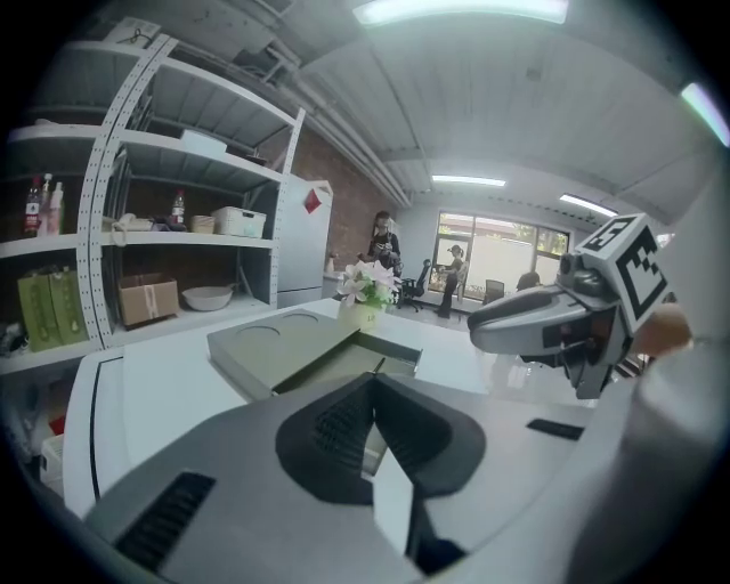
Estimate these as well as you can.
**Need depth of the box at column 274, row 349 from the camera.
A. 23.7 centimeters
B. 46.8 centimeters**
A

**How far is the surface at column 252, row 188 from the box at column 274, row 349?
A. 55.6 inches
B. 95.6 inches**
A

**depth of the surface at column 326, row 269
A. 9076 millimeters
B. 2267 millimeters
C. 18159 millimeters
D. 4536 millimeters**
B

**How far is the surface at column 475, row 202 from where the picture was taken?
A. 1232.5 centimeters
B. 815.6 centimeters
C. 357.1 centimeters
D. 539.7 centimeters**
C

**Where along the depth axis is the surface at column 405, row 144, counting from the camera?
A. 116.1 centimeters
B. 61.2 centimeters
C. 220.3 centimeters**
C

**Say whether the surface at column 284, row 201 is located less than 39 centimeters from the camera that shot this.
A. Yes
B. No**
B

